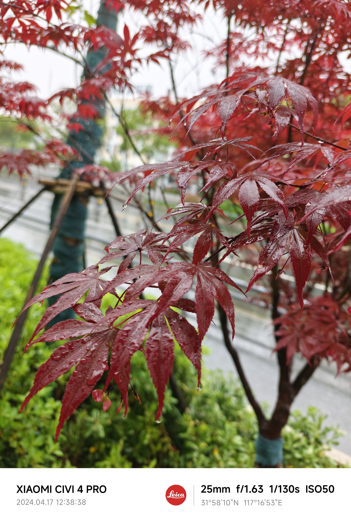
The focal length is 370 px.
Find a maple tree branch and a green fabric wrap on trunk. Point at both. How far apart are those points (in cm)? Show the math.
Maple tree branch: at (240, 367), depth ≈ 111.2 cm
Green fabric wrap on trunk: at (268, 451), depth ≈ 110.2 cm
Offset across the image ≈ 26.3 cm
Depth offset = 111.2 − 110.2 = 1.0 cm
Straight-line distance = √(offset across the image² + depth offset²) = √(26.3² + 1.0²) = 26.3 cm
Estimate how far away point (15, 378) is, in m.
1.187
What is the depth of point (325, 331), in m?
0.831
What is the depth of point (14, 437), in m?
1.017
